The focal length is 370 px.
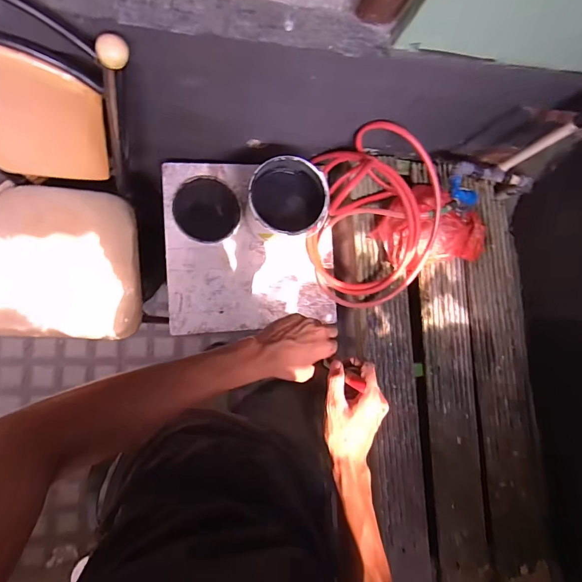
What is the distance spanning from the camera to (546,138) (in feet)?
2.589

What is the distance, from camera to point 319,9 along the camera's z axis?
587 millimetres

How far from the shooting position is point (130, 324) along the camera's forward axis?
89.5cm

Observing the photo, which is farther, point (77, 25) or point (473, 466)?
point (473, 466)

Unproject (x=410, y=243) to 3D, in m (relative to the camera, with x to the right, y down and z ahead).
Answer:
(0.291, -0.116, 0.897)

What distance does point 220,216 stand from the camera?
993 mm

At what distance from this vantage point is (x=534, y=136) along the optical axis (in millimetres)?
864

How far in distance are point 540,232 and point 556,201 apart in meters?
0.129

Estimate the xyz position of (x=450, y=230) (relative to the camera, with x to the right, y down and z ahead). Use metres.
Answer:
(0.447, -0.169, 1.035)

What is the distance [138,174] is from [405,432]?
1.049 meters

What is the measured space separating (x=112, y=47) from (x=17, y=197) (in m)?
0.540

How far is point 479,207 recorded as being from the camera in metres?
1.068

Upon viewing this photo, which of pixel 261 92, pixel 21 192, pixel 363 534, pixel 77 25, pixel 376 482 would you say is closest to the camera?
pixel 363 534

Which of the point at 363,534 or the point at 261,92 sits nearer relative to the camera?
the point at 363,534

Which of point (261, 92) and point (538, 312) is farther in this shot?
point (538, 312)

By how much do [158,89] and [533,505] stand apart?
1380 millimetres

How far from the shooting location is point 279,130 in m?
0.898

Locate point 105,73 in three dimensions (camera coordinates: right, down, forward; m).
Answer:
(-0.280, -0.329, 0.559)

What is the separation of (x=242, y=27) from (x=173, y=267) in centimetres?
56.4

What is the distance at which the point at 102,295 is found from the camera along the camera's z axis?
881 millimetres

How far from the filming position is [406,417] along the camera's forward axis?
3.233 feet

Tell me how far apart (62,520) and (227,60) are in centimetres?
78.4

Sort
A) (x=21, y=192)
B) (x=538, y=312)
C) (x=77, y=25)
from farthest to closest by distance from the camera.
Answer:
(x=538, y=312) > (x=21, y=192) > (x=77, y=25)
